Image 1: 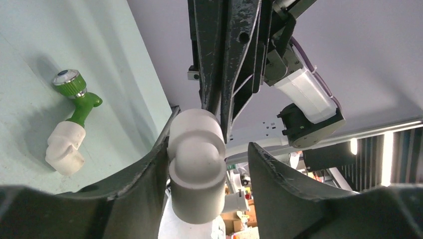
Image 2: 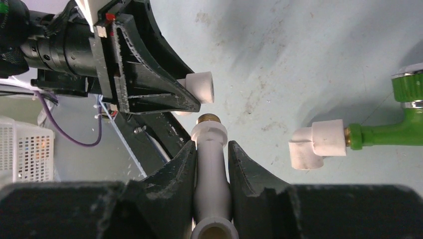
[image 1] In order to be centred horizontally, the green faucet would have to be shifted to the right.
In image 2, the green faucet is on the right.
